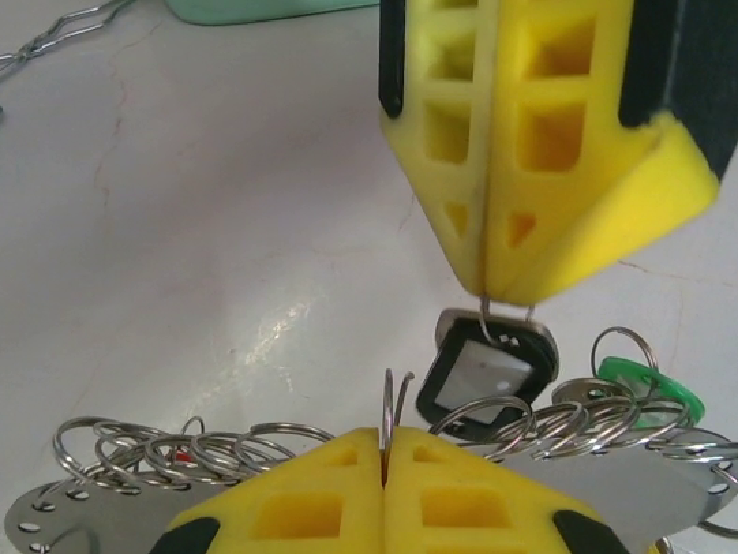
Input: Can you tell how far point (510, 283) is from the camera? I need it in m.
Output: Point (510, 283) sits about 0.085 m away.
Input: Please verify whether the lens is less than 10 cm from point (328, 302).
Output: No.
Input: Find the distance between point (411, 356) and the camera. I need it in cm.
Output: That's 21.2 cm.
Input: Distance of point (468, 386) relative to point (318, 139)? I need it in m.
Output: I'd say 0.228 m.
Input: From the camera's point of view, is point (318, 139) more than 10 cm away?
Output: Yes.
